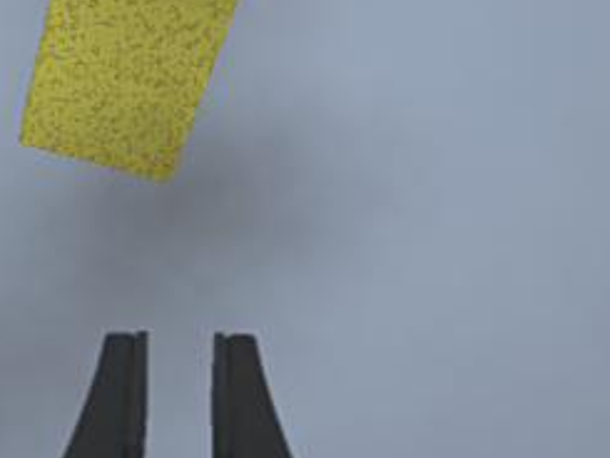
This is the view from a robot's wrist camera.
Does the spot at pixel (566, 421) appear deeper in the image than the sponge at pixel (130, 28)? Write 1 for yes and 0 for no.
1
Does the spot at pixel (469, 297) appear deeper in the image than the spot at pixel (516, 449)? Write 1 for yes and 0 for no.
0
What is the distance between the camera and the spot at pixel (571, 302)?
462 mm.
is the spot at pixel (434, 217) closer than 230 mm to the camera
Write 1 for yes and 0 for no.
0
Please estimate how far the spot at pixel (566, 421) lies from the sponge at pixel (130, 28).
414 mm.
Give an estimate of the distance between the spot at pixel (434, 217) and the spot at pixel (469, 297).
67 mm.
